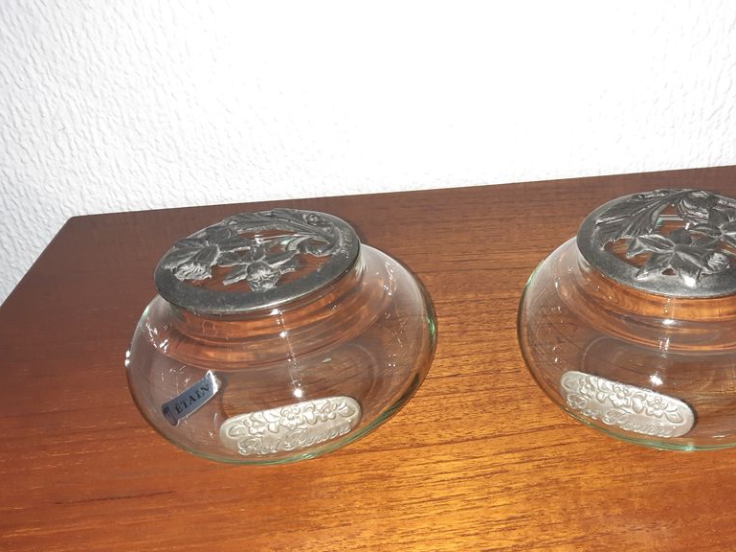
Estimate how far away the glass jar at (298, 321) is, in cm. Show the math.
Endpoints: (131, 337), (437, 335)
True size ≈ 11.1 cm
Apparent size = √((437 − 131)² + (337 − 335)²) = 306 px
Focal length ≈ 720 px
Depth = focal length × true size ÷ apparent size = 720 × 11.1 ÷ 306 = 26.1 cm
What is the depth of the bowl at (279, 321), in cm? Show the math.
Endpoints: (131, 337), (437, 335)
True size ≈ 11.1 cm
Apparent size = √((437 − 131)² + (337 − 335)²) = 306 px
Depth = focal length × true size ÷ apparent size = 720 × 11.1 ÷ 306 = 26.1 cm
